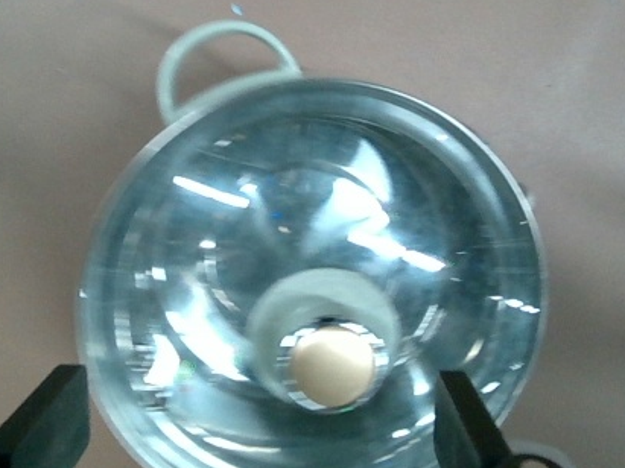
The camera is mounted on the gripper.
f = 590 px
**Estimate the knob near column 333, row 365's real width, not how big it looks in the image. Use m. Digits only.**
0.035

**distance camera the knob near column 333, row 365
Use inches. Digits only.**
9.3

